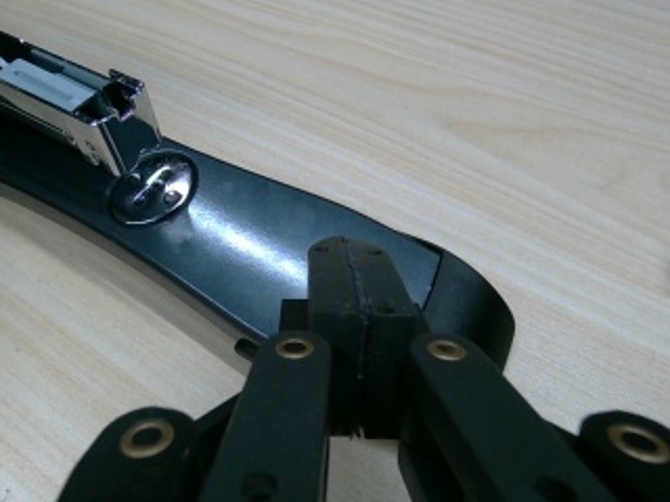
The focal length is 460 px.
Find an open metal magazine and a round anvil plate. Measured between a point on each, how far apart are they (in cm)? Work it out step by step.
Open metal magazine: at (74, 88), depth ≈ 12.0 cm
Round anvil plate: at (153, 189), depth ≈ 13.1 cm
Offset across the image ≈ 3.1 cm
Depth offset = 13.1 − 12.0 = 1.1 cm
Total distance = √(offset across the image² + depth offset²) = √(3.1² + 1.1²) = 3.3 cm
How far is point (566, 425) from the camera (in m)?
0.112
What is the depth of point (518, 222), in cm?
14.6
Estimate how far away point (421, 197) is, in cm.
15.2
